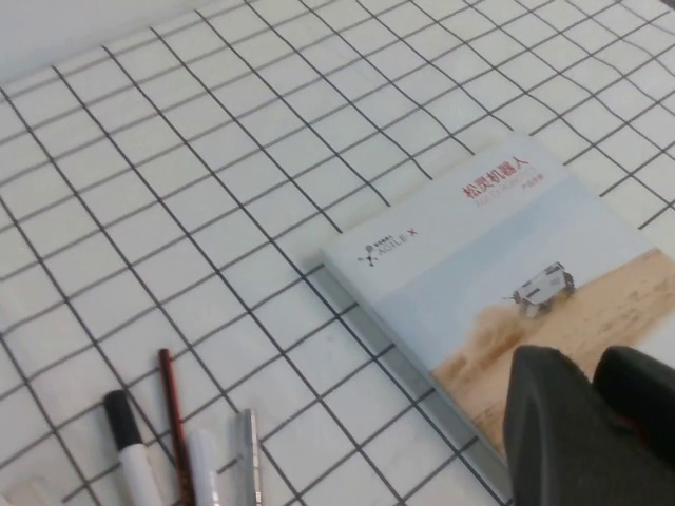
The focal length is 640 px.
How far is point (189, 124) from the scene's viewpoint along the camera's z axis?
1.742 feet

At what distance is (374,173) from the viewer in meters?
0.516

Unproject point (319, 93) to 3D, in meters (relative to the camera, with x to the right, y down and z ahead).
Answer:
(-0.010, -0.148, 0.561)

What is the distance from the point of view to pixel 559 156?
0.537 meters

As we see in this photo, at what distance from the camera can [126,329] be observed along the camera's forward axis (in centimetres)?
43.0

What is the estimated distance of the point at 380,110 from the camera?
0.555 metres

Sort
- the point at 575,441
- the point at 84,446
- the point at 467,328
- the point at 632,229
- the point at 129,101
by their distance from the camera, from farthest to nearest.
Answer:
the point at 129,101
the point at 632,229
the point at 467,328
the point at 84,446
the point at 575,441

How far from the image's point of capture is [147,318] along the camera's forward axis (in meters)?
0.435

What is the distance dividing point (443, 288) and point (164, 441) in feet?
0.681

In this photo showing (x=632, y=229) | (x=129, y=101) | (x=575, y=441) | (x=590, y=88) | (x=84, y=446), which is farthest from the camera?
(x=590, y=88)

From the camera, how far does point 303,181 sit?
507 mm

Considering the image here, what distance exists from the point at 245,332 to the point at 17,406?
0.479 ft

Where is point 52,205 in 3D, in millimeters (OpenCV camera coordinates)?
(-207, -42, 479)

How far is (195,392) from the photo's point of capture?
0.409m

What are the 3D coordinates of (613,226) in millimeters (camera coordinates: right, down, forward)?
(212, -27, 484)

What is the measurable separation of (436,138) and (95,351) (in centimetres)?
31.6

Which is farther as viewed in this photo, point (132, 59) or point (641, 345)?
point (132, 59)

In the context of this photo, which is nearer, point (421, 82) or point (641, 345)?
point (641, 345)

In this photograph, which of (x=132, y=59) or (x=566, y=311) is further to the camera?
(x=132, y=59)

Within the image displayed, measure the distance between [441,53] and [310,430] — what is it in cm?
38.0

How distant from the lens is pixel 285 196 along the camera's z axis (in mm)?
497

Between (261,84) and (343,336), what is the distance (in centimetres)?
25.2

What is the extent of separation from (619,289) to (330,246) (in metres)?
0.206
